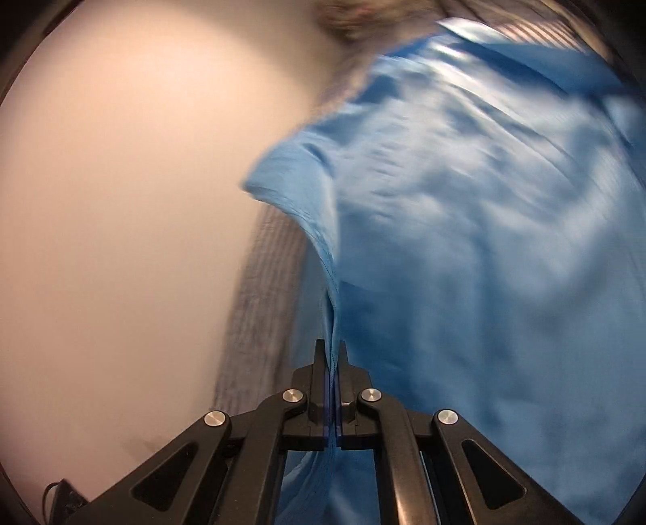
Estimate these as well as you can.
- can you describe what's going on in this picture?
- a black two-fingered gripper is pinching the edge of some shiny blue fabric. there's greyish ribbed material behind it and a plain pale surface off to the left. parts of the picture look a bit blurry.
- Which is the far one, the point at (x=225, y=184) or the garment seen at (x=484, y=225)?
- The point at (x=225, y=184).
- Figure out whether the point at (x=448, y=293) or the point at (x=196, y=186) is nearer the camera.
- The point at (x=448, y=293).
- Is the point at (x=382, y=381) or is the point at (x=198, y=437) the farther one from the camera?
- The point at (x=382, y=381).
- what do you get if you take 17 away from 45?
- it's 28
- Tell me the distance from the camera to the point at (x=501, y=361).
- 11.5 cm.
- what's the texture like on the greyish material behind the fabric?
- it has a ribbed look with fine lines running across it.
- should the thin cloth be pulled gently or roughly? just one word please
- gently
